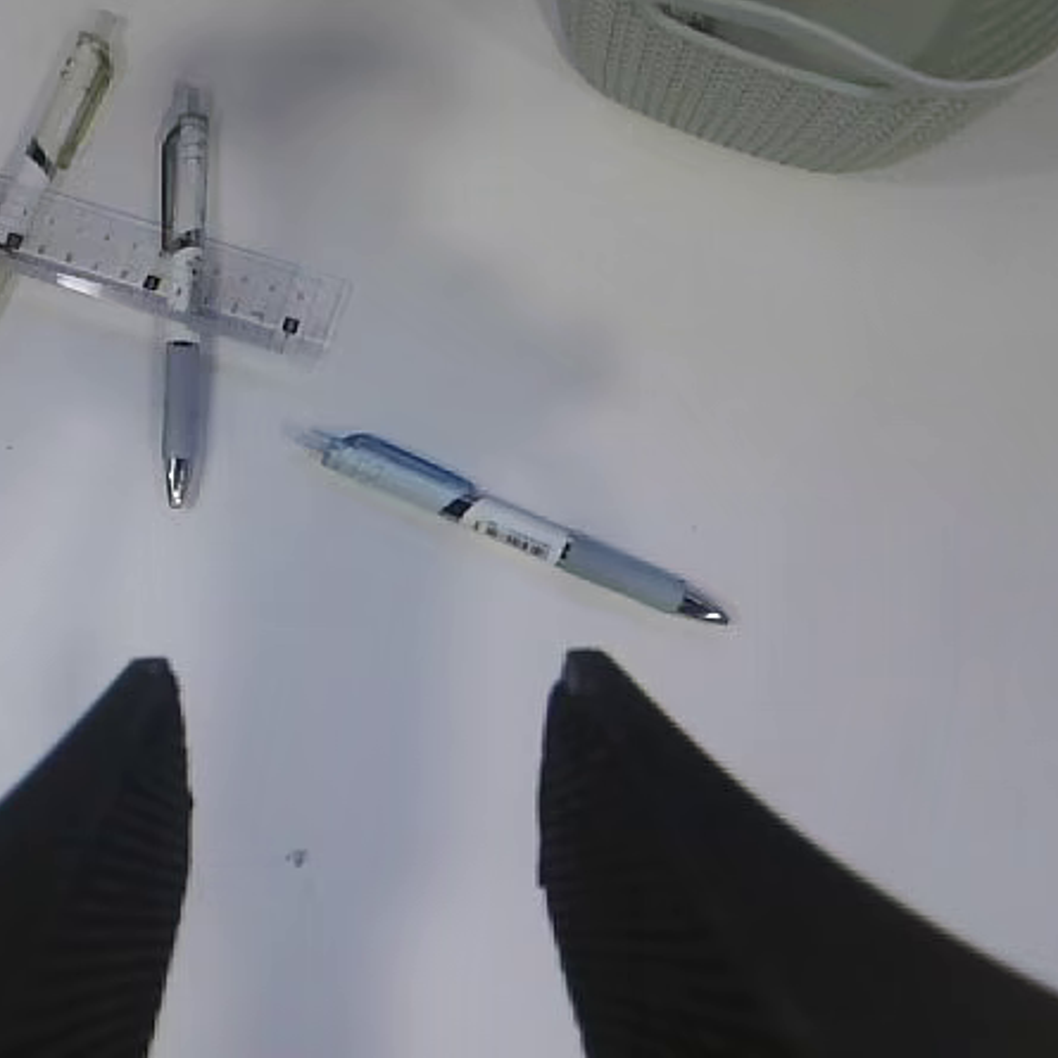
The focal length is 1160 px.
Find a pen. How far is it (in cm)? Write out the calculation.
Pixel: (364, 457)
Endpoints: (307, 433), (726, 614)
Apparent span = √((726 − 307)² + (614 − 433)²) = 456 px
True span ≈ 14.7 cm
Depth = focal length × true span ÷ apparent span = 1160 × 14.7 ÷ 456 = 37.4 cm
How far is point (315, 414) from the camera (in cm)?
39.3
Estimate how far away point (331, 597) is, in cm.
38.0
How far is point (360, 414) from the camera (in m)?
0.392
